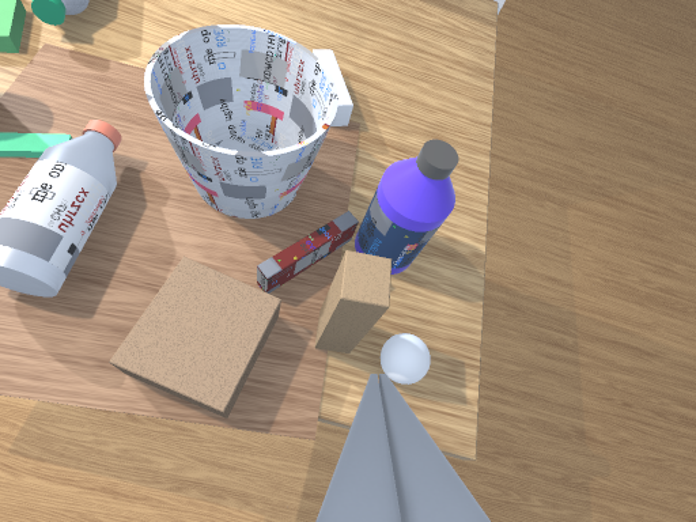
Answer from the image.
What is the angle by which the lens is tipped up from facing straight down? 30 degrees.
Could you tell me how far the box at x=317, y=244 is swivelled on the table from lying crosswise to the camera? 41 degrees.
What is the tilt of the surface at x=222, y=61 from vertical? 10 degrees.
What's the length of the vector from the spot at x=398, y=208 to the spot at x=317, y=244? 3.4 in.
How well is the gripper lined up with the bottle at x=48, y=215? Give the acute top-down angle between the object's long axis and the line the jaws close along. 83 degrees.
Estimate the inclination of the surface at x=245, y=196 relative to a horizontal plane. 79 degrees.
